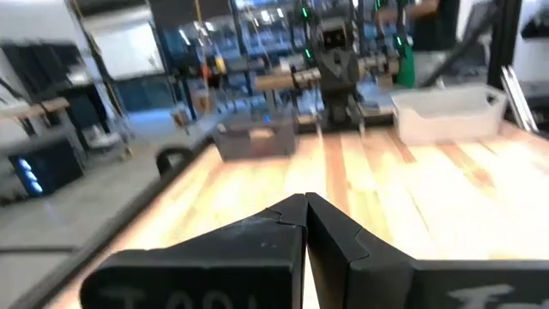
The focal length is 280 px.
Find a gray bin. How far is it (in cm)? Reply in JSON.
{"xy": [252, 136], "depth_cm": 62.5}
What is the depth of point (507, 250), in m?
0.296
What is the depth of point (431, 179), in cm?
44.8
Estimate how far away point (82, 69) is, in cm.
390.3
